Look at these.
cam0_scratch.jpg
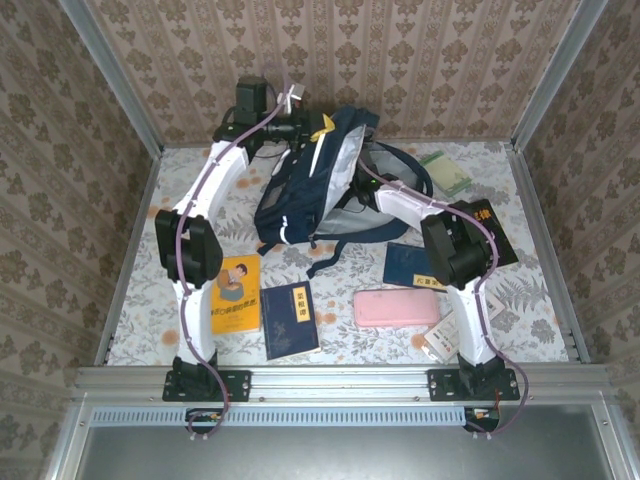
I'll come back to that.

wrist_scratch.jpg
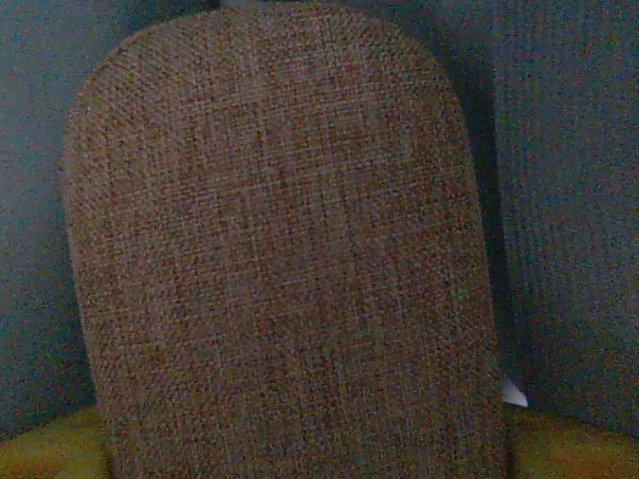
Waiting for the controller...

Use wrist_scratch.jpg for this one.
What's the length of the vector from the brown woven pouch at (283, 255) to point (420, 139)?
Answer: 0.025 m
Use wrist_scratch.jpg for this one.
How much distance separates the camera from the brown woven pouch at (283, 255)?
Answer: 0.065 m
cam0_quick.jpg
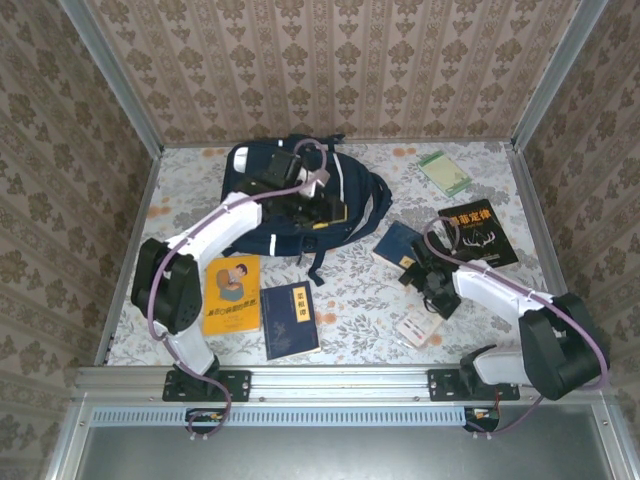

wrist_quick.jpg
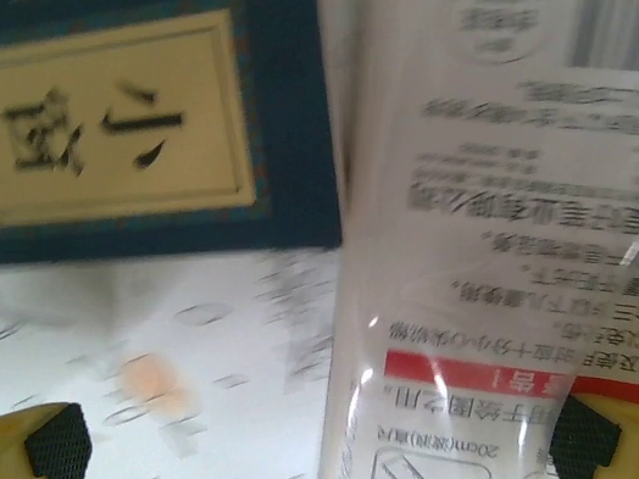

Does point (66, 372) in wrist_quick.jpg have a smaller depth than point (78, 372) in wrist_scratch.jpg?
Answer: no
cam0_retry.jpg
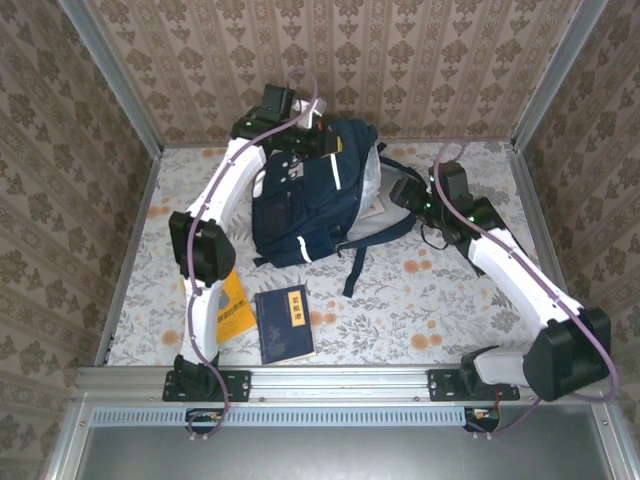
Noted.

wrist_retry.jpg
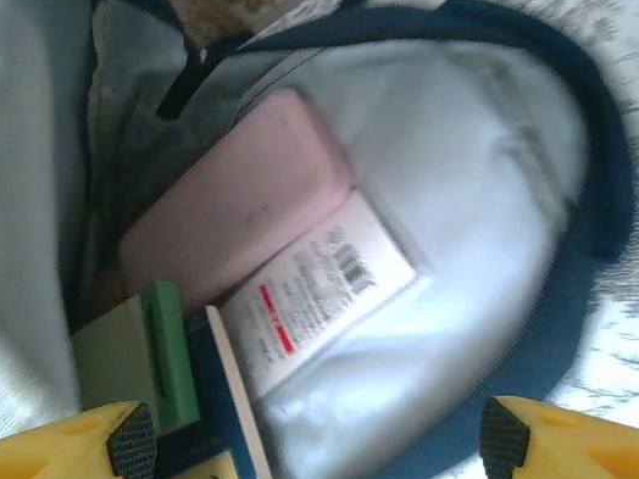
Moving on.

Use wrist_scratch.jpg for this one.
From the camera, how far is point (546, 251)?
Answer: 0.084 m
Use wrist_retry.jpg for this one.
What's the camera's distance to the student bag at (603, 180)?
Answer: 0.264 m
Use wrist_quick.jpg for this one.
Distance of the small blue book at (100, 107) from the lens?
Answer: 0.081 m
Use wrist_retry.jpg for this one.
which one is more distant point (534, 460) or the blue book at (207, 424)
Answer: the blue book at (207, 424)
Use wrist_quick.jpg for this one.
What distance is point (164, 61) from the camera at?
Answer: 0.077 m
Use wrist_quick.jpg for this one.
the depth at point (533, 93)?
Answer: 0.082 m
